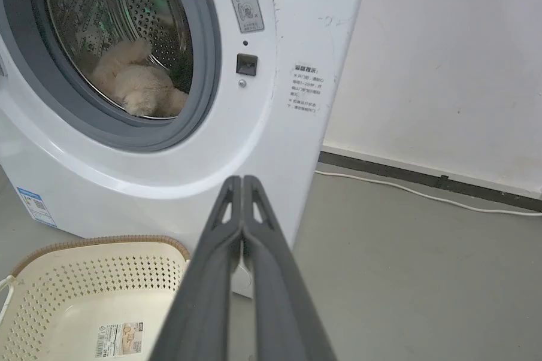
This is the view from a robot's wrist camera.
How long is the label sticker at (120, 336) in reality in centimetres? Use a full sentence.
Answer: The physical length of the label sticker at (120, 336) comes to roughly 8.7 centimetres.
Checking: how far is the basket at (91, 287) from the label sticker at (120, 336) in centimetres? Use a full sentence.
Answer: The 3D distance between the basket at (91, 287) and the label sticker at (120, 336) comes to 12.1 centimetres.
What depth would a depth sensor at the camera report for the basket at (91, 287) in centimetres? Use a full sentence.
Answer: The distance between the camera and the basket at (91, 287) comes out to 61.7 centimetres.
